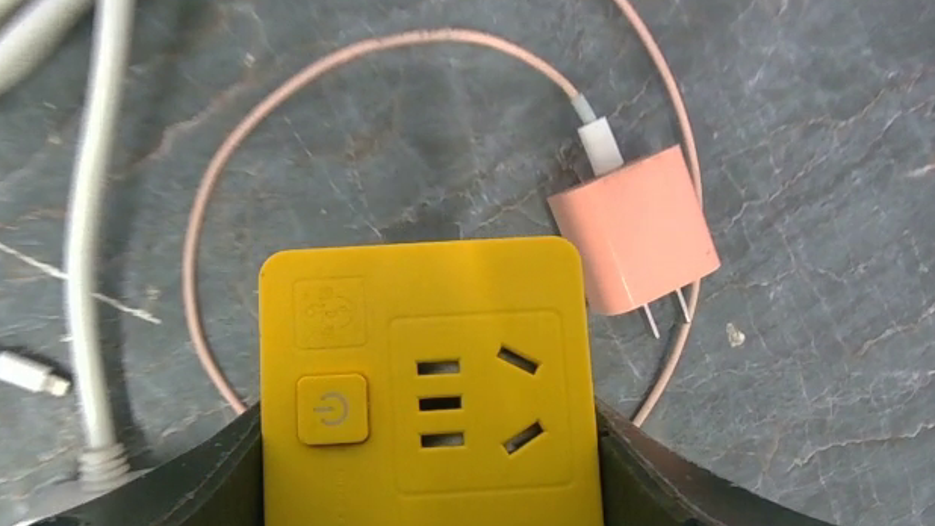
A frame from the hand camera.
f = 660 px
Q1. Do you know how far the fingertips are from the yellow cube adapter at <433, 328>, in metres? Answer in JSON.
A1. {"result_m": 0.038}

